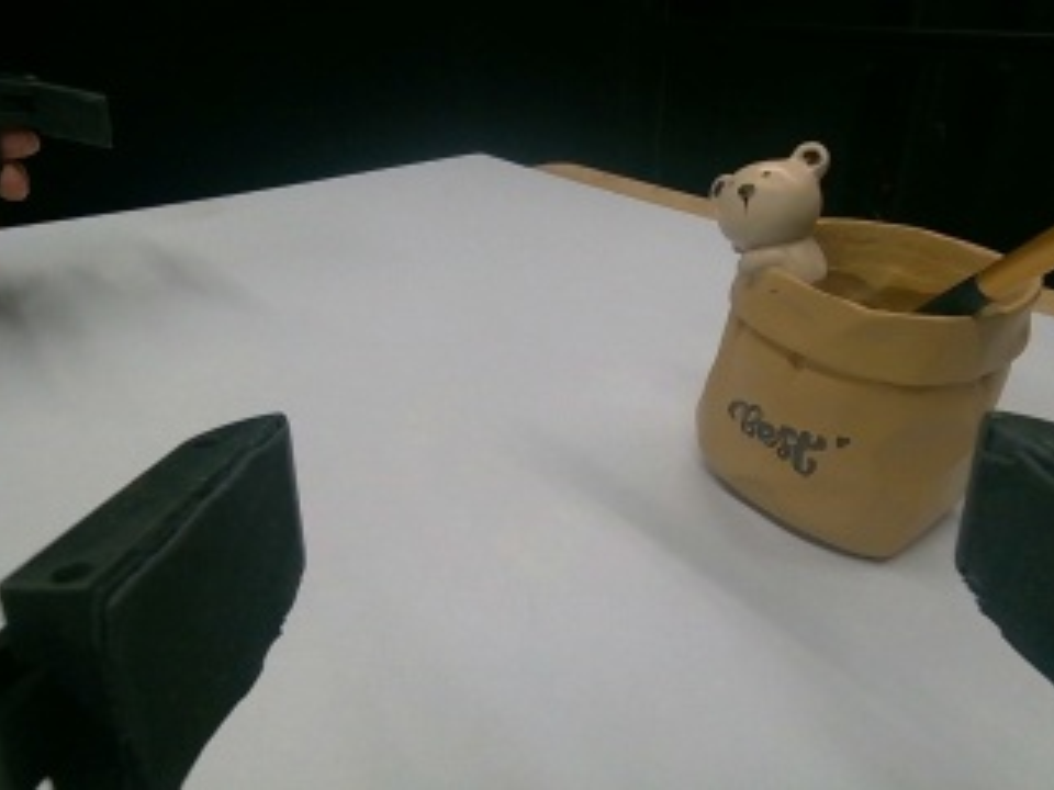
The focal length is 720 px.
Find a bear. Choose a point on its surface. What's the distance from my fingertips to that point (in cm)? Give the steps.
Where the fingertips would meet: at (618, 450), depth ≈ 11.2 cm
Bear: at (769, 202), depth ≈ 18.5 cm
Forward = object depth - fingertip depth = 18.5 - 11.2 = 7.3 cm
Right of the fingertips ≈ 4.5 cm
Down from the fingertips ≈ -5.9 cm
Straight-line distance = √(forward² + right² + down²) = √(7.3² + 4.5² + (-5.9)²) = 10.4 cm
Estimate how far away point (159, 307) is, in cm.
36.7
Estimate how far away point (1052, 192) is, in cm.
156.9
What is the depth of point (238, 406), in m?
0.281
